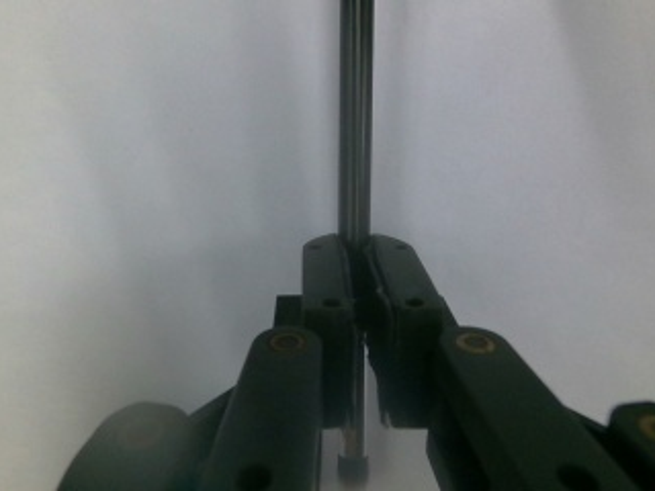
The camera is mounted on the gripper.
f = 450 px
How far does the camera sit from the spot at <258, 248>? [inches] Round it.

approx. 5 inches

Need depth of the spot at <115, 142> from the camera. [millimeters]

approx. 117 millimeters

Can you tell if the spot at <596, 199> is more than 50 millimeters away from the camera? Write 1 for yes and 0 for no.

1

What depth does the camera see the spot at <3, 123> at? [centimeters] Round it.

approx. 12 centimeters

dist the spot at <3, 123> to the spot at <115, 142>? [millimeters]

approx. 32 millimeters

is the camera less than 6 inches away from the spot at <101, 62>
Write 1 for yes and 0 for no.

1

